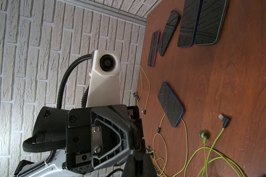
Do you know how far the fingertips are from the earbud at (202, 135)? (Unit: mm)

approximately 227 mm

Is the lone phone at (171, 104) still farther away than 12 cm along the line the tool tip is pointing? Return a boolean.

true

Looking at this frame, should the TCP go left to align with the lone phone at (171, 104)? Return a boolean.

false

